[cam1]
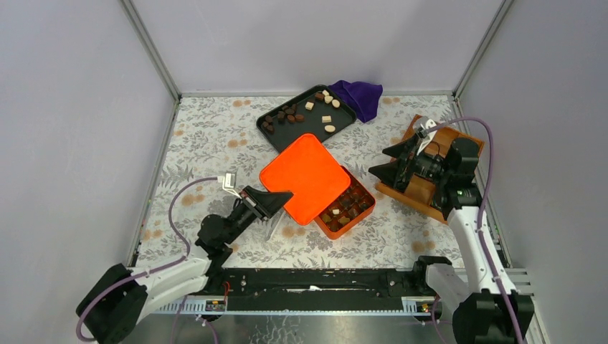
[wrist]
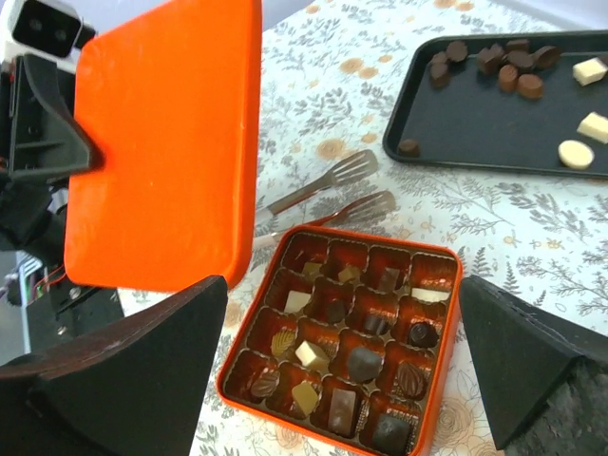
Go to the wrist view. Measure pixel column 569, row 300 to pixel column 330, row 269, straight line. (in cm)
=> 22.7 cm.
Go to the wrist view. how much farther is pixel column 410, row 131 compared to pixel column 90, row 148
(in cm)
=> 22.8 cm.
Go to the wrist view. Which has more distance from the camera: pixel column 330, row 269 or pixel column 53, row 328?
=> Pixel column 53, row 328.
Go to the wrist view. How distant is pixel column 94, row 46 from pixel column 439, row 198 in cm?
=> 35.6 cm.
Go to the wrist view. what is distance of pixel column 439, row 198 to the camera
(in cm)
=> 46.1 cm.
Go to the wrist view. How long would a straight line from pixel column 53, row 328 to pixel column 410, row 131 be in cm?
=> 52.3 cm.
